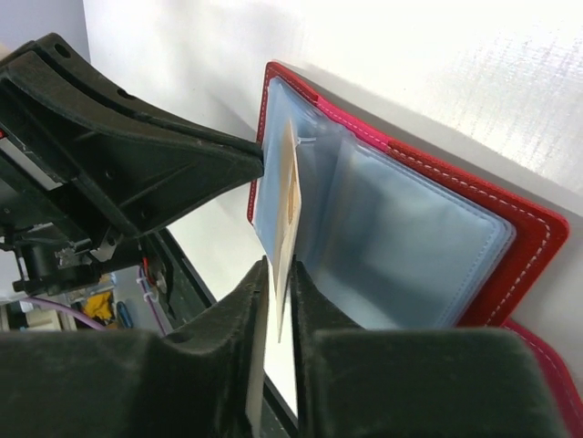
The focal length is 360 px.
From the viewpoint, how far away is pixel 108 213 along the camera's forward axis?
7.35 inches

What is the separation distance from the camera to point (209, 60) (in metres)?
0.243

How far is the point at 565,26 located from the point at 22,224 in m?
0.247

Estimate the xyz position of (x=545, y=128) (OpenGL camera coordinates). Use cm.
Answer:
(7.0, 2.6, -9.8)

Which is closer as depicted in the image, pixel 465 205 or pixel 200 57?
pixel 465 205

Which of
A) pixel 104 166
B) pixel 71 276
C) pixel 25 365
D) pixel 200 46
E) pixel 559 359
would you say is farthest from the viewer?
pixel 71 276

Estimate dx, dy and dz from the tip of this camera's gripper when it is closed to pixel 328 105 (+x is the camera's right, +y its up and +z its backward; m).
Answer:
(0.021, 0.069, -0.004)

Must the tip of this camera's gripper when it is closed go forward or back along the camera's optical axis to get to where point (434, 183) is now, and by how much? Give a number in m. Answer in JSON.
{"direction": "back", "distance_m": 0.029}

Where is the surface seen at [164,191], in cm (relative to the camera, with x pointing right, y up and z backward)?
(-7.1, 1.6, -19.6)

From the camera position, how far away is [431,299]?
4.93 inches

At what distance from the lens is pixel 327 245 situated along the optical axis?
0.550ft

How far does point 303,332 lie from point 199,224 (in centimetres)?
26.5

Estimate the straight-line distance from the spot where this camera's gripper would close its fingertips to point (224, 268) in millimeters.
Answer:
165

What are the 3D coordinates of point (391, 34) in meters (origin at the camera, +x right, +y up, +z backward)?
(0.036, 0.068, -0.130)

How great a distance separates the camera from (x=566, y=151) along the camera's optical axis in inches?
3.78

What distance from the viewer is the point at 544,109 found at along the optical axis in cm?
9.8

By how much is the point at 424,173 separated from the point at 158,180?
135 mm

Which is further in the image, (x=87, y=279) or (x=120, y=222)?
(x=87, y=279)

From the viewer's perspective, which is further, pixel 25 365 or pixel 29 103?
pixel 29 103

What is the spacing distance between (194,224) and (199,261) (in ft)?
0.129

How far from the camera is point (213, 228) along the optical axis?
303 millimetres

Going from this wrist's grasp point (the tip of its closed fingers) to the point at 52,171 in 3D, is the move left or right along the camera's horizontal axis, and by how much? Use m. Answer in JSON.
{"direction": "left", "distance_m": 0.104}

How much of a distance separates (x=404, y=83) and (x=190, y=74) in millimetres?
196

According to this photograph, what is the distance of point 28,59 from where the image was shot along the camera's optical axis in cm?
15.1

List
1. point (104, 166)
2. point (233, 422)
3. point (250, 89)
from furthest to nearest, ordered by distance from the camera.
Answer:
point (250, 89) → point (104, 166) → point (233, 422)

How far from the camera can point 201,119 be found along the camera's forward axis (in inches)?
10.82

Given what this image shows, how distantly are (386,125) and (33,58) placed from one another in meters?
0.154
